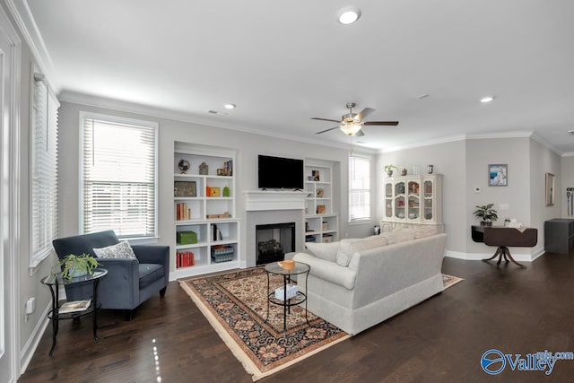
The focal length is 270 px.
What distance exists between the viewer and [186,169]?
4746mm

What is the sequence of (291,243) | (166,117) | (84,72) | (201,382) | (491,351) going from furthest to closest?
(291,243) → (166,117) → (84,72) → (491,351) → (201,382)

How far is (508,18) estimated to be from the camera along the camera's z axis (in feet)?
6.63

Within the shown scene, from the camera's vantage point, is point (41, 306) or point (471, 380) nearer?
point (471, 380)

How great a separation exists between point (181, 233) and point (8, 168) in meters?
2.80

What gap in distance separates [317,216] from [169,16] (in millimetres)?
4981

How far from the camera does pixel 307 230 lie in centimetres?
634

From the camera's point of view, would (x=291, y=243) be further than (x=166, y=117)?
Yes

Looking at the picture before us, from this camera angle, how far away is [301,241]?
5.77m

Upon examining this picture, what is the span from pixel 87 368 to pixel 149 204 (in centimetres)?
244

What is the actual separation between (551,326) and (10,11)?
539 cm

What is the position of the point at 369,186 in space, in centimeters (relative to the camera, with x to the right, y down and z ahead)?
(224, -15, 749)

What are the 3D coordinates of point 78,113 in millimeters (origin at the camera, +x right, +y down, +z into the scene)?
(-2819, -1055, 3701)

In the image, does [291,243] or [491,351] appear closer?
[491,351]

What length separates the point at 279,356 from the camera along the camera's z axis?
2.27 m

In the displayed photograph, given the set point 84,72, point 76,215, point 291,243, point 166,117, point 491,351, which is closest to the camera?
point 491,351

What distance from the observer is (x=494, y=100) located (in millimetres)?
3715

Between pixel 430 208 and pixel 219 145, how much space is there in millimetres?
4724

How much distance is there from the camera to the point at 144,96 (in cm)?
365

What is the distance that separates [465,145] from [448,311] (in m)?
4.00

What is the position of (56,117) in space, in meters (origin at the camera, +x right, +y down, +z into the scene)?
(-2.88, -0.93, 3.41)

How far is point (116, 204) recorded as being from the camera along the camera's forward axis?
3.97 meters

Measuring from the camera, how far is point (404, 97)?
11.8 feet
